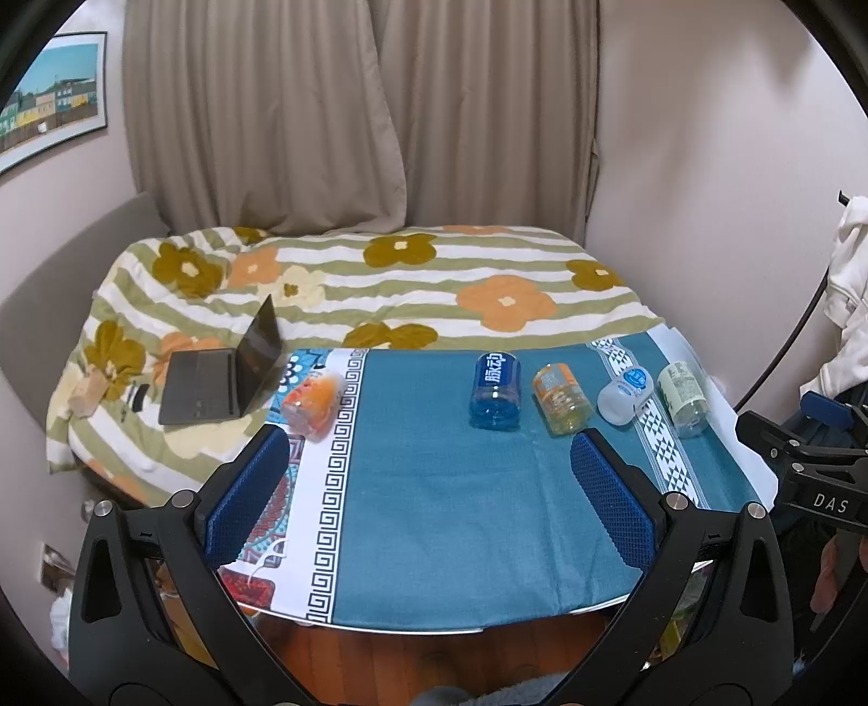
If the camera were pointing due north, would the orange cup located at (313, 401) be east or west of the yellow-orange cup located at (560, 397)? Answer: west
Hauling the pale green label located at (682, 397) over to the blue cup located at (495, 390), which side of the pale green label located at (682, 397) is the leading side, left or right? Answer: left
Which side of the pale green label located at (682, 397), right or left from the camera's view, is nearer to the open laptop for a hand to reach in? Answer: left
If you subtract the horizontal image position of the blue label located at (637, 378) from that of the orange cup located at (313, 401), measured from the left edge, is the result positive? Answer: no
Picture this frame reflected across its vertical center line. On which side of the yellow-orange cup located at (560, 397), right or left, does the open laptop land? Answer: right
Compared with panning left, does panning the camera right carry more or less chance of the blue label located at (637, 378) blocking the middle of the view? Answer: more
